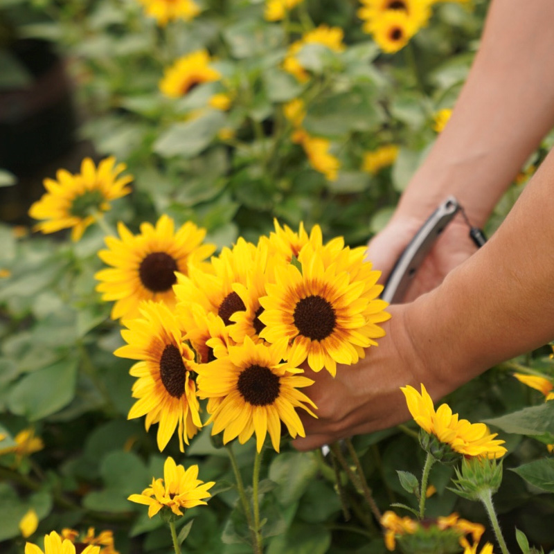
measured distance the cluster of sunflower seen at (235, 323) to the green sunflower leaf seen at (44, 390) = 41.3 centimetres.
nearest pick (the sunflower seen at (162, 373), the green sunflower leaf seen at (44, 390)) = The sunflower.
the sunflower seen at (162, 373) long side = 11.6 centimetres.
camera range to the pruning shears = 102.0 centimetres.
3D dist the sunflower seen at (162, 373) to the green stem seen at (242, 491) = 11.2 centimetres.
